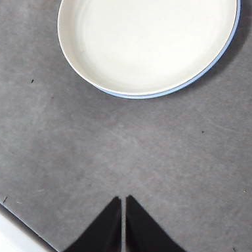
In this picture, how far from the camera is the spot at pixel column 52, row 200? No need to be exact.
about 34 cm
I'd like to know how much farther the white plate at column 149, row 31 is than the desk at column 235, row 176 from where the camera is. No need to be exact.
about 7 cm
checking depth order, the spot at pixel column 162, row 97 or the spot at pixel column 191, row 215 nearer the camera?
the spot at pixel column 191, row 215
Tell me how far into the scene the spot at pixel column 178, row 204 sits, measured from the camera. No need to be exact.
about 30 cm
